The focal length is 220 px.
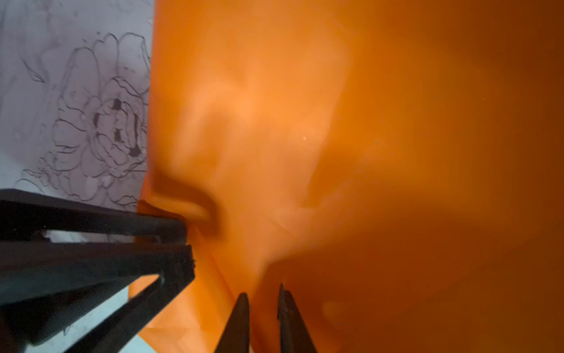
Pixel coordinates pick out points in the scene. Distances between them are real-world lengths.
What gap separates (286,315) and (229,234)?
0.048m

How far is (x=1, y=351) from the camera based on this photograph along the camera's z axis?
2.25 inches

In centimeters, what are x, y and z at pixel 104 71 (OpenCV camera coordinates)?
(-10.7, -5.9, 12.5)

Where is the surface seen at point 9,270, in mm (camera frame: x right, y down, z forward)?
(-71, 23, 52)

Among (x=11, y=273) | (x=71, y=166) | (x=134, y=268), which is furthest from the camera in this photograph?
(x=71, y=166)

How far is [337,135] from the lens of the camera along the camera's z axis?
8.9 cm

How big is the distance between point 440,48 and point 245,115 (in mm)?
73

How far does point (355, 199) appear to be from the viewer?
0.094 meters

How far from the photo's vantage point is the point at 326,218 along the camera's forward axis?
98 mm

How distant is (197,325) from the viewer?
0.393 ft

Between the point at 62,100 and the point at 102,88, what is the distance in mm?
36

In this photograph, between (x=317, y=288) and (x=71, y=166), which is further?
(x=71, y=166)

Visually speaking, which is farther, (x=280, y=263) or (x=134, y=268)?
(x=280, y=263)

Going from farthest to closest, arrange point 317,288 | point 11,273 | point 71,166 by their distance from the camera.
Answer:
point 71,166
point 317,288
point 11,273

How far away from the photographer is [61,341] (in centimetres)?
15.0

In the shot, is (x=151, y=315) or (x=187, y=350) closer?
(x=151, y=315)

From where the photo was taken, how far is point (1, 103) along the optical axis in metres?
0.149

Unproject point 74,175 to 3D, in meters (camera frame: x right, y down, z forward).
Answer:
(-0.138, -0.001, 0.136)

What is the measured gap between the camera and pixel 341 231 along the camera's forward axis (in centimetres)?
9.7

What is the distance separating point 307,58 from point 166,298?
10.3 centimetres

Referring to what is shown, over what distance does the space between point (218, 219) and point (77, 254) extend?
5.7cm

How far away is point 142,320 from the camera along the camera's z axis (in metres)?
0.080

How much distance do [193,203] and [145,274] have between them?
4.2 centimetres
